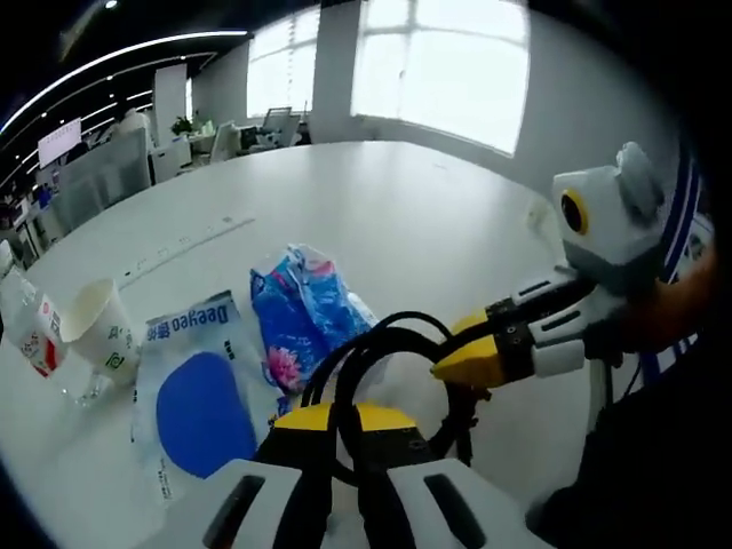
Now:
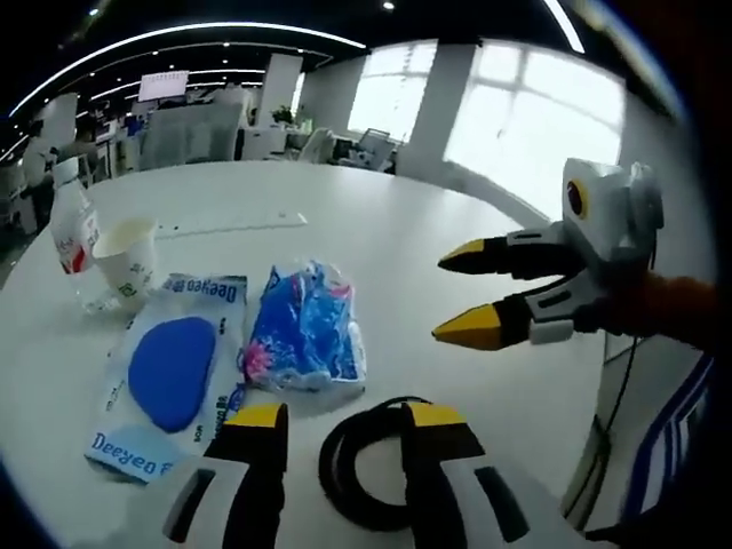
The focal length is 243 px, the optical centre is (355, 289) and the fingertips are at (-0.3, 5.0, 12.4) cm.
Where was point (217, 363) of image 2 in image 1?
[246, 388]
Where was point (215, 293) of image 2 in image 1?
[205, 320]
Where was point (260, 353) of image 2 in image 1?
[285, 359]
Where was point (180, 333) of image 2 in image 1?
[191, 377]
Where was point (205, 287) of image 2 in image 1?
[192, 319]
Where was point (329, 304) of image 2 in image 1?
[323, 284]
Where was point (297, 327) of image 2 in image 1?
[309, 319]
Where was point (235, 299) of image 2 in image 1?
[227, 317]
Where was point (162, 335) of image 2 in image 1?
[175, 389]
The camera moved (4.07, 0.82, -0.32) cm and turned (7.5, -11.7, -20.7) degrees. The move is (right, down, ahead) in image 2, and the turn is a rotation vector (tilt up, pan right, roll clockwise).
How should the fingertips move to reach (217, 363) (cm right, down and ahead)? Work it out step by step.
Same point in image 1: (246, 388)
Lens distortion: too large to triangulate
Estimated depth: about 18.8 cm
Right of the camera: about -12.5 cm
Down from the camera: about 6.7 cm
From the fingertips = (right, down, depth) - fingertips = (-12.5, 6.7, 18.8) - (-0.3, 5.0, 12.4) = (-12.2, 1.7, 6.4) cm
If I closed now, would that point be between the fingertips? no
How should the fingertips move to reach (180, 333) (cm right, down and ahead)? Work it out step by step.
Same point in image 1: (191, 377)
Lens distortion: too large to triangulate
Estimated depth: about 19.1 cm
Right of the camera: about -17.3 cm
Down from the camera: about 4.4 cm
From the fingertips = (right, down, depth) - fingertips = (-17.3, 4.4, 19.1) - (-0.3, 5.0, 12.4) = (-17.0, -0.6, 6.7) cm
If I closed now, would that point be between the fingertips? no
